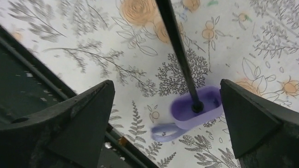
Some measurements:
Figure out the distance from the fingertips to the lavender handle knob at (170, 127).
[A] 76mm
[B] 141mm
[A]
